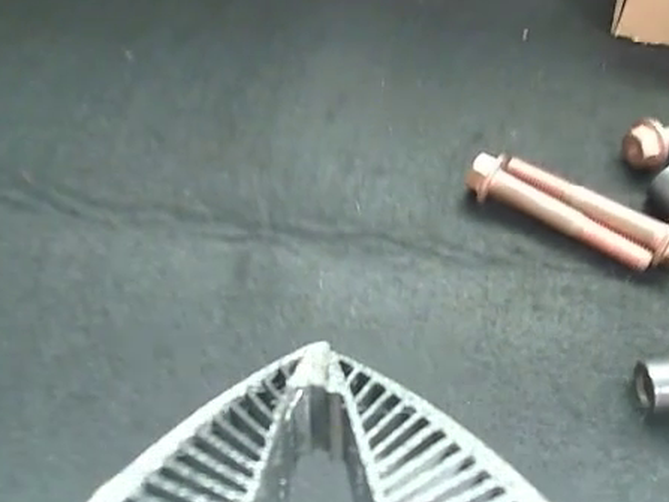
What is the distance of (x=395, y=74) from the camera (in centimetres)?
30.0

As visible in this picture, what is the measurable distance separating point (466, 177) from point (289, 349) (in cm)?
9.5

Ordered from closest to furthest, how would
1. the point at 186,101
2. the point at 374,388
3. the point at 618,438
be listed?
the point at 374,388 → the point at 618,438 → the point at 186,101

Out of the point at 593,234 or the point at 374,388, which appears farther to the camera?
the point at 593,234

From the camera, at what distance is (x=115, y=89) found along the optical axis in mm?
305

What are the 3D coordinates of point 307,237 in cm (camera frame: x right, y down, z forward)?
(-1.0, -0.5, 26.4)

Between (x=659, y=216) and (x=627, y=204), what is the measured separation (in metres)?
0.012

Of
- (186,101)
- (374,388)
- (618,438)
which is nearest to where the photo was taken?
(374,388)

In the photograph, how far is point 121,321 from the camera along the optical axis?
0.830ft

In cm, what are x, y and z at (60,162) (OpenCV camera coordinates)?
(-11.2, -3.6, 28.8)

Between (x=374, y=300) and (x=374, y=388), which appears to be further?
(x=374, y=300)

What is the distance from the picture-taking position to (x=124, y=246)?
267 mm

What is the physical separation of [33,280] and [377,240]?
130mm

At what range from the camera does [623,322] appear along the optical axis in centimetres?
24.0

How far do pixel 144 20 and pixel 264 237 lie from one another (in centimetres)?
13.2

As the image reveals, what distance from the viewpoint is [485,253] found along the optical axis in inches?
10.08

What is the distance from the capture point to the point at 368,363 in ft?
0.783

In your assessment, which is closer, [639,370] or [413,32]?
[639,370]

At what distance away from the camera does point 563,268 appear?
0.825 feet

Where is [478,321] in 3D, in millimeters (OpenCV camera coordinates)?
(52, 25, 244)

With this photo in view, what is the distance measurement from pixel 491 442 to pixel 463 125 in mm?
132

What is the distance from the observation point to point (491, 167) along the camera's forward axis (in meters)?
0.257

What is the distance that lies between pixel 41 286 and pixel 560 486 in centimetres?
19.7
